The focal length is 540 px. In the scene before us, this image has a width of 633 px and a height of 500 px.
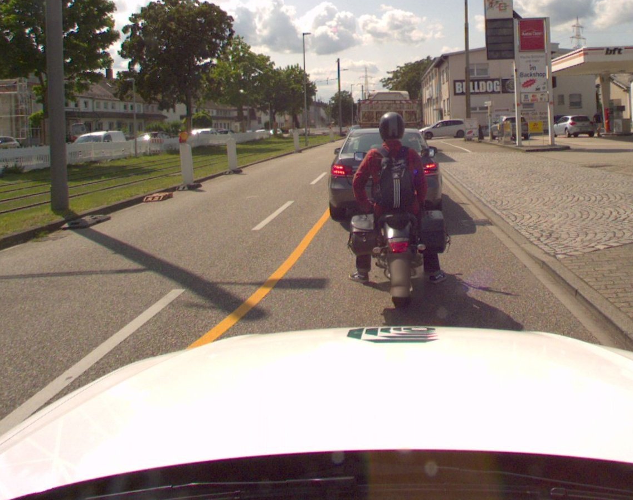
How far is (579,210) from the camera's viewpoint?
8273 millimetres

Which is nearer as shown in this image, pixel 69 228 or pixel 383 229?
pixel 383 229

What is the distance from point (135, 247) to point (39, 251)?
140cm

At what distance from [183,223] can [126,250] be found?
192cm

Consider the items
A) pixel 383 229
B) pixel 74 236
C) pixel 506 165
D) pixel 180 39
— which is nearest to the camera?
pixel 383 229

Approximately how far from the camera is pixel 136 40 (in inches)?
1539

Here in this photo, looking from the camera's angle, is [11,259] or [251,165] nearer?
[11,259]

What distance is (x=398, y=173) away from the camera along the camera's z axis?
4647 millimetres

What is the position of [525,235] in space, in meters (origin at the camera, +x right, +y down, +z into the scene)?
(2.76, -0.16, 6.98)

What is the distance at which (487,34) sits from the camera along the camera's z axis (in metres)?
23.1

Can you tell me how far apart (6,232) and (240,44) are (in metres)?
54.8

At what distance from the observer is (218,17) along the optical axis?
40.1 metres

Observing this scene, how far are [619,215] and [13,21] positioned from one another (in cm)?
2496

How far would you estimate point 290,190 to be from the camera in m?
13.1

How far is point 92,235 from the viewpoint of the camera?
357 inches

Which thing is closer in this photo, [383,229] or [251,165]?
[383,229]

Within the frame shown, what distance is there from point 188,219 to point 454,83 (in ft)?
138

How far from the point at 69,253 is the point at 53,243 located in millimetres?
1053

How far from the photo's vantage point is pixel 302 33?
39604 millimetres

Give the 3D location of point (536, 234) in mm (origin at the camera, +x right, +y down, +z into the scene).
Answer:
(2918, -179, 6967)

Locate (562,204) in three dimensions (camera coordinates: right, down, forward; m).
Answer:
(4.19, -0.71, 8.81)

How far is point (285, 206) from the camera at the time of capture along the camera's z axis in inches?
413

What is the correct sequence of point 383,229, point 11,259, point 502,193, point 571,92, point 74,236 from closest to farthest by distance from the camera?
point 383,229 → point 11,259 → point 74,236 → point 502,193 → point 571,92
